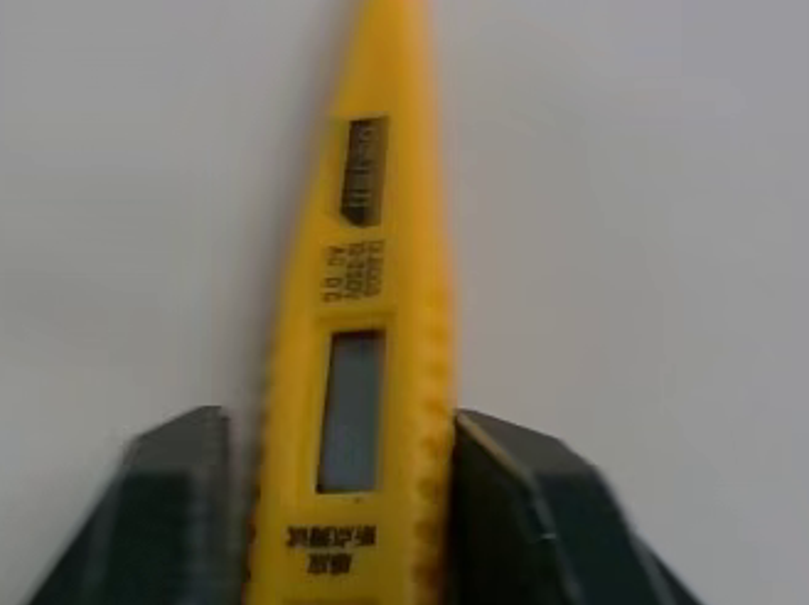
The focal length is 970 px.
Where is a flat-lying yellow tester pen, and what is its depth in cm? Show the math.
Pixel: (357, 453)
Opposite edges: (266, 413), (451, 421)
Size in the image = sqrt((451 - 266)^2 + (421 - 413)^2) = 185 px
True size ≈ 1.8 cm
Distance from the camera = focal length * true size / size in the image = 970 * 1.8 / 185 = 9.4 cm
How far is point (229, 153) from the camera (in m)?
0.11
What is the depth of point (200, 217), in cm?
11.0
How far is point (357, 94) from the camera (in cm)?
10.8
